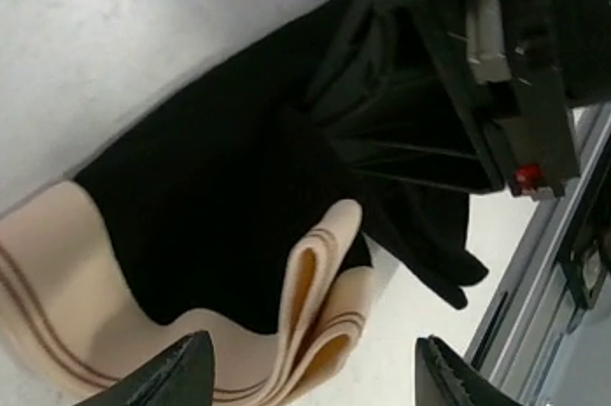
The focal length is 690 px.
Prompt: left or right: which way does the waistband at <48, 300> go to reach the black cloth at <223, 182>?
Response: Right

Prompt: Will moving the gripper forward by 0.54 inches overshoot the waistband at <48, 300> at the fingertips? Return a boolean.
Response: False

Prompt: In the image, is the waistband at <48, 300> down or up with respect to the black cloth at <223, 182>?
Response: Down

